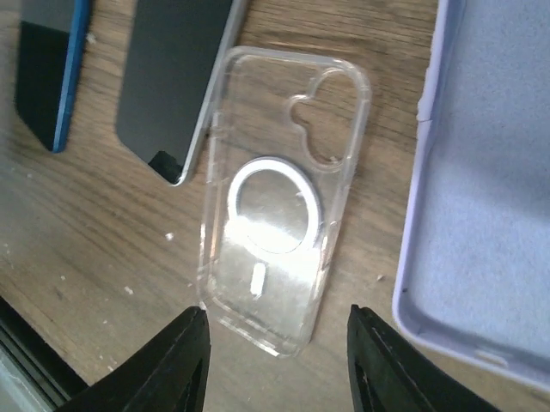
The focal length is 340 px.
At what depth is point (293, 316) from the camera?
183 mm

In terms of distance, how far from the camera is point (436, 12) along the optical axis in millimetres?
119

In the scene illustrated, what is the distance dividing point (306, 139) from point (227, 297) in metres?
0.111

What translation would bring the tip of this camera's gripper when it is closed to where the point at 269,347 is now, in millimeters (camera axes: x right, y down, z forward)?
(-4, 49, 102)

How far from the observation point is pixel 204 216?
20.3 centimetres

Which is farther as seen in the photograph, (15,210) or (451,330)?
(15,210)

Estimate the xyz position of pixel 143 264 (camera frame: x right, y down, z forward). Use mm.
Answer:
(-96, 44, 248)

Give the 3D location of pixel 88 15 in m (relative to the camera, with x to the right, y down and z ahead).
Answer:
(-0.122, -0.125, 0.218)

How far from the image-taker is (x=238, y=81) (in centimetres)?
17.0

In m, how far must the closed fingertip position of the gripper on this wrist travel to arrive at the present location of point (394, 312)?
0.067

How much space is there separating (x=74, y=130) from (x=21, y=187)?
12.5cm

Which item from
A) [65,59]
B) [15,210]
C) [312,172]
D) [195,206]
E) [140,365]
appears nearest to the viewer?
[140,365]

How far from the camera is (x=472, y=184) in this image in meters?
0.122

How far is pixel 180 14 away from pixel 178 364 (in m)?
0.167

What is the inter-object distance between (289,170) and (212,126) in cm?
5.2

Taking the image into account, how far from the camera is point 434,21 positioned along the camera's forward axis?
0.120m

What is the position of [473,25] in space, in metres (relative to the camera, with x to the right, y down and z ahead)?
(0.068, -0.061, 0.112)

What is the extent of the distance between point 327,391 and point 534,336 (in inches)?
4.12

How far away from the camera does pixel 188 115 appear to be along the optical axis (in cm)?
18.2

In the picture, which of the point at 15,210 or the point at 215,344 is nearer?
the point at 215,344

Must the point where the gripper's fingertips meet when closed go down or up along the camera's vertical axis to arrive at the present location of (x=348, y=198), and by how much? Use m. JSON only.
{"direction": "up", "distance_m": 0.038}

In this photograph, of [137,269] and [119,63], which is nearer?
[119,63]

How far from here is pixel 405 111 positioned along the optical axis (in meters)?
0.132

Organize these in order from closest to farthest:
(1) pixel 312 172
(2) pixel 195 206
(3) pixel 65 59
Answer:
(1) pixel 312 172, (2) pixel 195 206, (3) pixel 65 59

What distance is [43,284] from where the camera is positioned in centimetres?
35.3

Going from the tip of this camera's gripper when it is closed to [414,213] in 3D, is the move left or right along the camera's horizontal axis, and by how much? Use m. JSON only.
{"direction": "right", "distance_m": 0.054}

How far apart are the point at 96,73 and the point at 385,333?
9.63 inches
